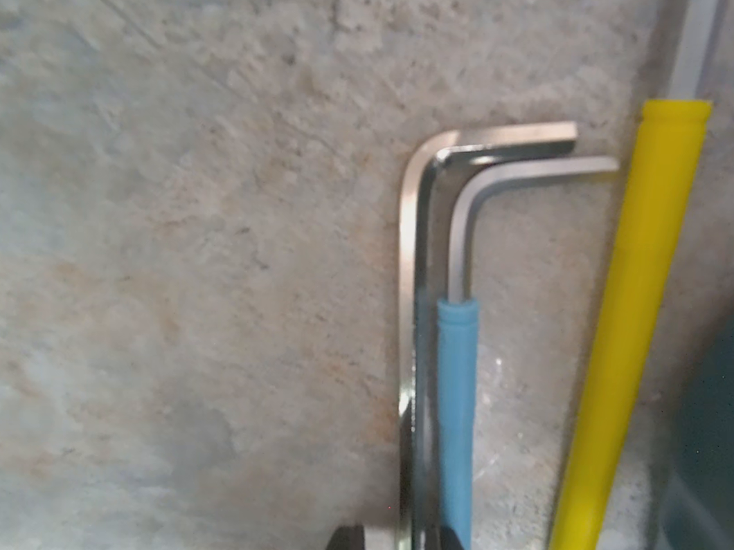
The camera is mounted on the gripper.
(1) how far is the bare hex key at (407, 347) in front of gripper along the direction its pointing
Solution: ~0.6 cm
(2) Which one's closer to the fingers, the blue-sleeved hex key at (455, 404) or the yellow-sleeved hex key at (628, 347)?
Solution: the blue-sleeved hex key
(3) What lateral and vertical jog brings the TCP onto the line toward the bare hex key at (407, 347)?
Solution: right: 0.0 cm / up: 3.9 cm
